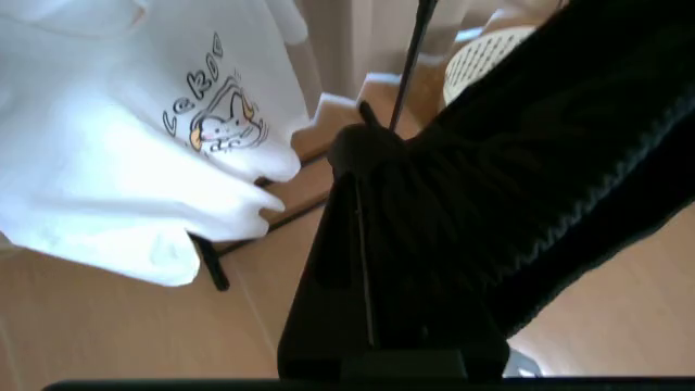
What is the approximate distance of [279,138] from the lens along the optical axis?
83.2cm

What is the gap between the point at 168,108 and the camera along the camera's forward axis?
18.14 inches

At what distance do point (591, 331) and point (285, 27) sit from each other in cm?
132.6

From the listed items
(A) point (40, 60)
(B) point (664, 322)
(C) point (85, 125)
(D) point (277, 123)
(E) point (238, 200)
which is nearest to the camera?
(A) point (40, 60)

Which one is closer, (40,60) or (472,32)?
(40,60)

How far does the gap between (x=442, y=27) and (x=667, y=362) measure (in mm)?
1344

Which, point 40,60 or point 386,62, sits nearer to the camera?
point 40,60

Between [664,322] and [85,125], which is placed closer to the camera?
[85,125]

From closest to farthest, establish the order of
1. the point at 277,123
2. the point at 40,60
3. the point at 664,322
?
the point at 40,60 < the point at 277,123 < the point at 664,322

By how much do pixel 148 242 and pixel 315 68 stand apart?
34.06 inches

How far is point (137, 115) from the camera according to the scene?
38.9 cm

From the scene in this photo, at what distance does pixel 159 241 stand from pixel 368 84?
3.606 ft

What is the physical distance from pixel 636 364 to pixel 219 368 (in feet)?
4.559

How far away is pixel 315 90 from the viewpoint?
1.250 meters

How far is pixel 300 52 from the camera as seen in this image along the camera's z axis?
38.69 inches

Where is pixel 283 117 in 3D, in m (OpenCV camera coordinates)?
(-0.152, -0.188, 0.870)

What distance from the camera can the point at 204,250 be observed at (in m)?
1.278

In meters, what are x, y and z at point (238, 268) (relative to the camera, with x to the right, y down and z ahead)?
(-0.389, 0.267, 1.282)

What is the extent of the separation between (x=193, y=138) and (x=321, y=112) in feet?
2.810

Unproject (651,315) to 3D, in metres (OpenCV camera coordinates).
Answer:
(1.026, 0.409, 1.199)

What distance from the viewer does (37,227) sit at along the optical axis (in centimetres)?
31.1

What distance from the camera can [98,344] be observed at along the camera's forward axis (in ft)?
4.081

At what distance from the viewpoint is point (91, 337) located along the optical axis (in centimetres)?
125.1
